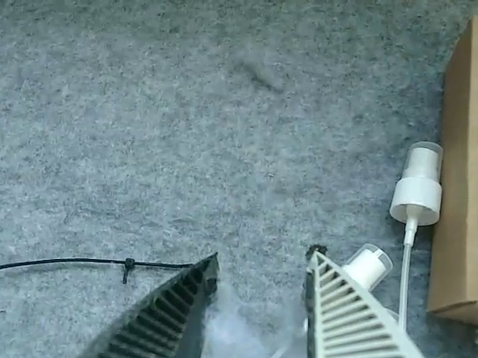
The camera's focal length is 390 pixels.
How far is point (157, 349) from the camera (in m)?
0.094
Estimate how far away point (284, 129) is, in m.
0.237
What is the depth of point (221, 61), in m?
0.259
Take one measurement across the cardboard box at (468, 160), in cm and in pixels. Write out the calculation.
Real size ~ 15.4 cm
Edges: (468, 24), (468, 321)
Size in the image = 321 - 24 = 297 px
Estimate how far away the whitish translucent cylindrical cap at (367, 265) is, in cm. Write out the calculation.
Real size ~ 1.8 cm
Edges: (355, 253), (382, 280)
Size in the image = sqrt((382 - 355)**2 + (280 - 253)**2) = 38 px
Distance = focal length * real size / size in the image = 390 * 1.8 / 38 = 18.5 cm
